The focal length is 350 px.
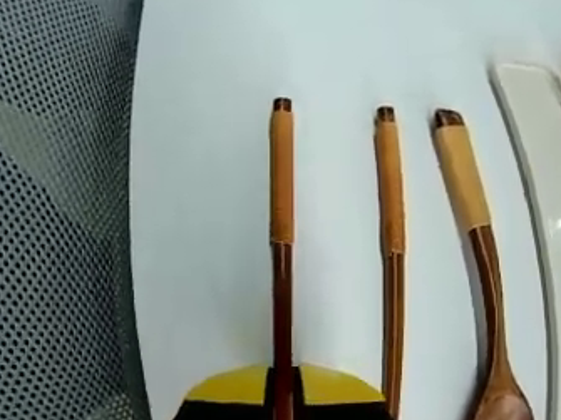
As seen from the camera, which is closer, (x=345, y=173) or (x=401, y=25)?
(x=345, y=173)

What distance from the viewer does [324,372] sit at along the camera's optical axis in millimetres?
104

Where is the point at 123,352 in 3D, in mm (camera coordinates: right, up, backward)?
(-71, -65, -140)

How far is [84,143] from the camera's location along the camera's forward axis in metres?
0.143

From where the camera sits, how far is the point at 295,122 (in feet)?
0.486

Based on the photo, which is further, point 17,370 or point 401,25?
point 401,25

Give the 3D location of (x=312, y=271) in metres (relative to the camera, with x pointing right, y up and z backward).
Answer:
(0.012, -0.023, -0.132)

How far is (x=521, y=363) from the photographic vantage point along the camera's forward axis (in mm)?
121

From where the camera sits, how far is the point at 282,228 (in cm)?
13.4

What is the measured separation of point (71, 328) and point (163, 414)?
50 millimetres

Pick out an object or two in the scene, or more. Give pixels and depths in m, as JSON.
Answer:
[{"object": "dark wooden chopstick", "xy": [280, 236], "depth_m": 0.133}, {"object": "white table", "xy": [225, 2], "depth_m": 0.168}]

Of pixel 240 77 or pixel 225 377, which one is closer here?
pixel 225 377

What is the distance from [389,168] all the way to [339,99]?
3.9 centimetres

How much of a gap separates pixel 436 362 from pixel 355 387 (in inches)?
1.95

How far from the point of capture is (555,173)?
0.466ft

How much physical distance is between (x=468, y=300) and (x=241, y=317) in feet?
0.302

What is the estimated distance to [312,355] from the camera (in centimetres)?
12.4

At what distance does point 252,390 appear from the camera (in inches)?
3.61
